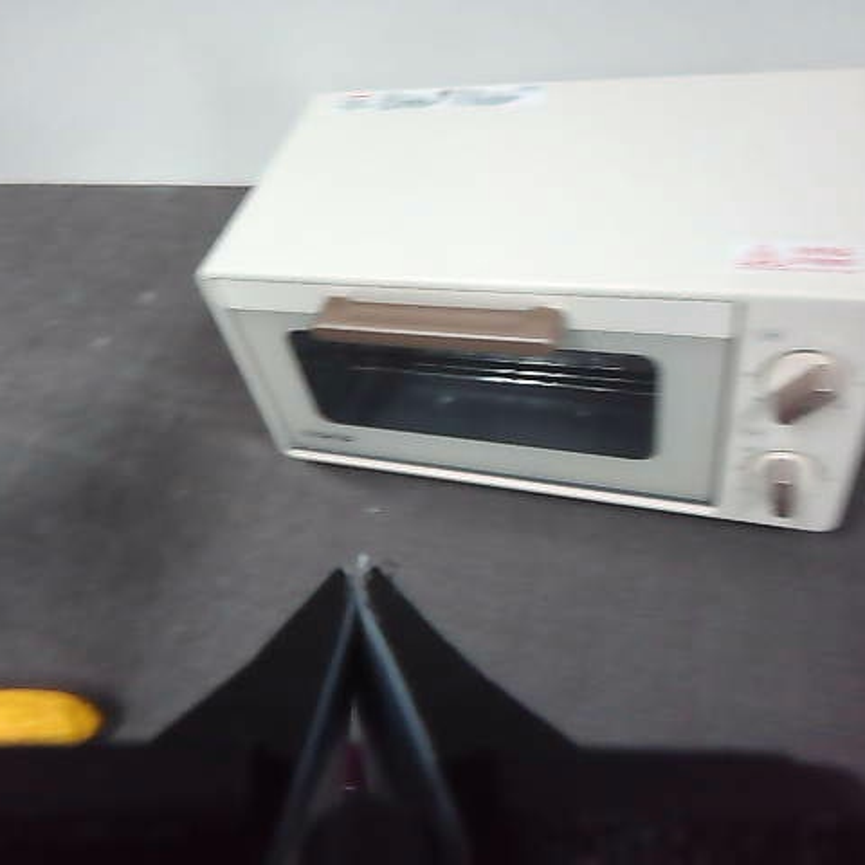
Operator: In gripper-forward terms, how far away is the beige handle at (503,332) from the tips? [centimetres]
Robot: 28.1
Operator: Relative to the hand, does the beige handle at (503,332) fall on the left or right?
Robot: right
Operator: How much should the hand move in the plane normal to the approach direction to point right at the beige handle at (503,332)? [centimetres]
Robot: 7.2 to the right and 2.9 down
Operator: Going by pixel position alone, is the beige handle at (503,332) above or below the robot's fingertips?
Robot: above
